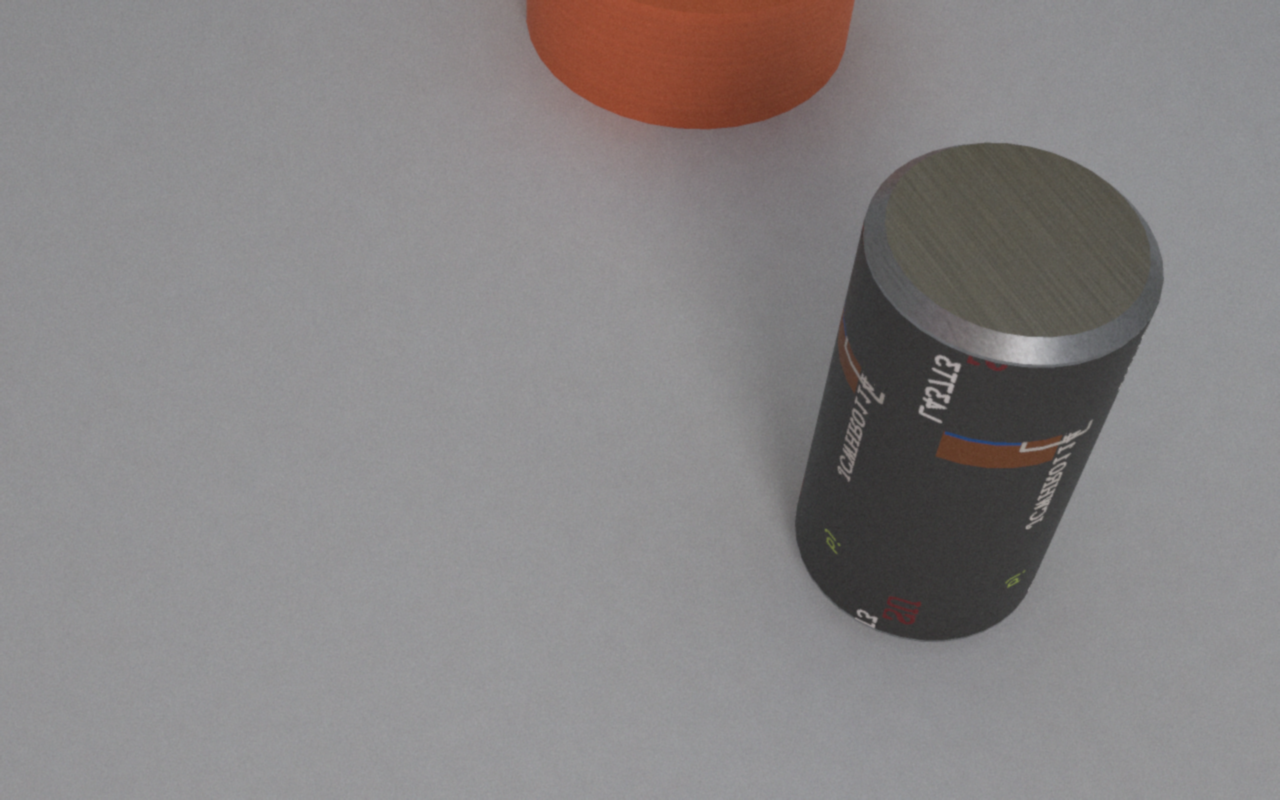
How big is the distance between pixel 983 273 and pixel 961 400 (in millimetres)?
28

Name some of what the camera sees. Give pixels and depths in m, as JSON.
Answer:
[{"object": "can", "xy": [969, 383], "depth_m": 0.365}]

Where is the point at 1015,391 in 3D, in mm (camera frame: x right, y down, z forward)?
(79, -2, 364)

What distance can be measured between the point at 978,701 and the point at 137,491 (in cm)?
23.0

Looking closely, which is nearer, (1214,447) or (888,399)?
(888,399)

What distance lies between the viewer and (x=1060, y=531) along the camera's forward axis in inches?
18.73

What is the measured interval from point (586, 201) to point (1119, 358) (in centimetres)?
21.9

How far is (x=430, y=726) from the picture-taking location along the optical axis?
42.8cm

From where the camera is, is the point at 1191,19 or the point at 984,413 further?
the point at 1191,19

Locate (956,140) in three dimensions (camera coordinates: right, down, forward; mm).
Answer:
(105, -86, 570)

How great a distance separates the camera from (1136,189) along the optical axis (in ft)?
1.842

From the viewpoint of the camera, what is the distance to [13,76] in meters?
0.562

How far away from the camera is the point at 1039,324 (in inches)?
14.11

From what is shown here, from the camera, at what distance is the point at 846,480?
41.6cm

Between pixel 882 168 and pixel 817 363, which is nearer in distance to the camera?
pixel 817 363

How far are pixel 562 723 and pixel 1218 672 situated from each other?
17.2 cm

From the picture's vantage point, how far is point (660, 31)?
1.757 ft

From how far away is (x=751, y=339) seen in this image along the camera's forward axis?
512 millimetres
